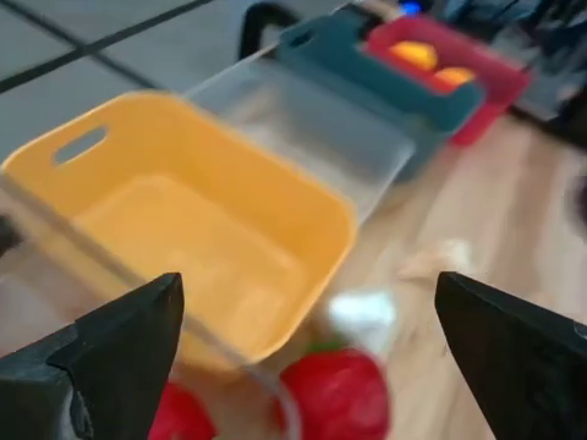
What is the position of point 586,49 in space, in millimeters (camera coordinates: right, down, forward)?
(392, -229, 549)

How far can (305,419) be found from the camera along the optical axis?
0.21 metres

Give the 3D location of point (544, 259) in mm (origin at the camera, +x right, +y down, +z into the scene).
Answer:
(250, 40, 404)

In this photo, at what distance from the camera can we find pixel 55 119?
149.4cm

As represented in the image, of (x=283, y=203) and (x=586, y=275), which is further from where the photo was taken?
(x=586, y=275)

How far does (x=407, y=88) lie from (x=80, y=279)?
1.345ft

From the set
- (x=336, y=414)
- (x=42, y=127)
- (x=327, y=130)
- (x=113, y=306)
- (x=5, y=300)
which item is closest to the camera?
(x=113, y=306)

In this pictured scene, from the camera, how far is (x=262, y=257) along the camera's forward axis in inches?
12.78

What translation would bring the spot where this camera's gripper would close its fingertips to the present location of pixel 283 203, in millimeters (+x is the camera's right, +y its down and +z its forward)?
(-13, -33, 194)

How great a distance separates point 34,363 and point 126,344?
1.7 cm

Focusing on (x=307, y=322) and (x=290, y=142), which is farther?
(x=290, y=142)

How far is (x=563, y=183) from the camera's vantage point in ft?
1.63

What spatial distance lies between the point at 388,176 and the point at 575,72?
1.368 ft

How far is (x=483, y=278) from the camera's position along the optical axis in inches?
14.58

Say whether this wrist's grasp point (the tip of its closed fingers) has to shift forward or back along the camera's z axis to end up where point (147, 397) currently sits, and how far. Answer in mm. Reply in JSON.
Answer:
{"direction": "back", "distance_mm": 27}

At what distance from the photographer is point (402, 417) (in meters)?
0.27

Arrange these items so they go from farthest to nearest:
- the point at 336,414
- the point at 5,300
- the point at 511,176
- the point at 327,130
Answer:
the point at 511,176 → the point at 327,130 → the point at 5,300 → the point at 336,414

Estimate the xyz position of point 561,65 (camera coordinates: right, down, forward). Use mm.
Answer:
(398, -230, 606)

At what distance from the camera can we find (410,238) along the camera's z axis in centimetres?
38.1

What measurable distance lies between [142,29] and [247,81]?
199.5 cm

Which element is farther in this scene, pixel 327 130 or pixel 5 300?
pixel 327 130

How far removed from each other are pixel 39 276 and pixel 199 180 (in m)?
0.14

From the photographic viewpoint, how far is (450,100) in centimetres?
46.0

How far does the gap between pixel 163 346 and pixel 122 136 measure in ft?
0.84

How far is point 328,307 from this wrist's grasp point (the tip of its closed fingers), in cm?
15.6

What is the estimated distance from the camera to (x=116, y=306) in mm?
82

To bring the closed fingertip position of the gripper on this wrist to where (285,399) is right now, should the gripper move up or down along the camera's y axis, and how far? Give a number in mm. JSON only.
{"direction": "down", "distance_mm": 55}
